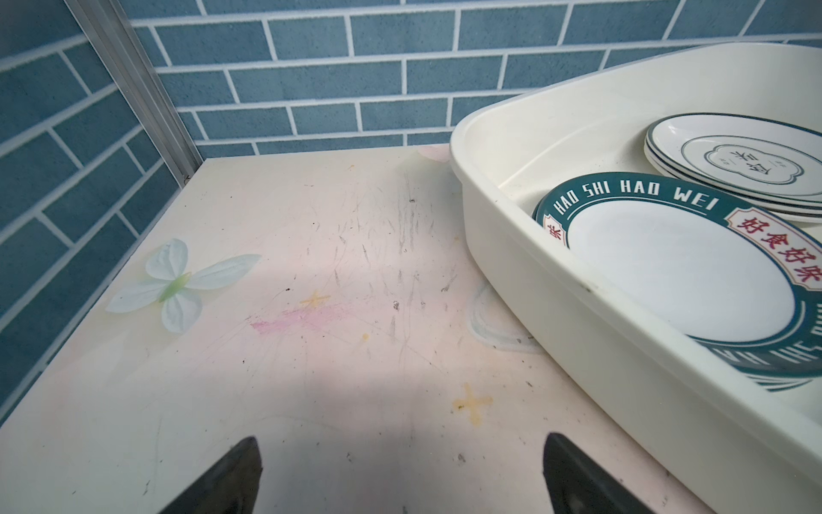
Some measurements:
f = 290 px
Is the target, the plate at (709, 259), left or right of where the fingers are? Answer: right
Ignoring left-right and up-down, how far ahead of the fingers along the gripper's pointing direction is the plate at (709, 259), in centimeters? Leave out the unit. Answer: 12.6
